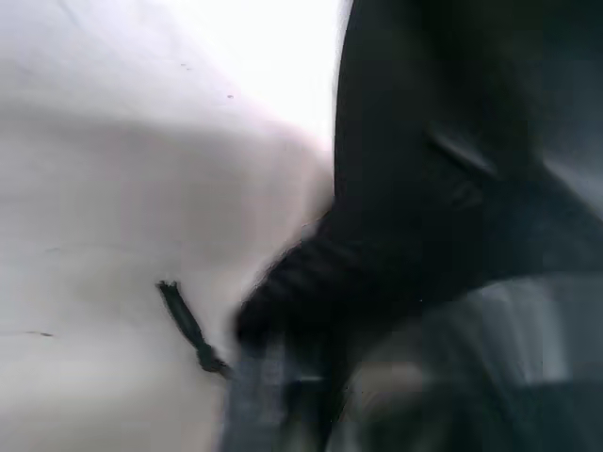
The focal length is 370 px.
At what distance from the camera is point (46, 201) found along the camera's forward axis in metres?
0.09

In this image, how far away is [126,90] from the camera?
0.395 feet

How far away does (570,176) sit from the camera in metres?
0.09

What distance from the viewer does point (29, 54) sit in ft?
0.34

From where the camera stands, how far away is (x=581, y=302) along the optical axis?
0.07 m

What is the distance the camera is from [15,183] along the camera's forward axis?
3.52 inches

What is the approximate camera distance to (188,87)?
14.1 cm

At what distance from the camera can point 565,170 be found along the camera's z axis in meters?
0.09

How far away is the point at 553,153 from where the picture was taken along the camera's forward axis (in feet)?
0.29
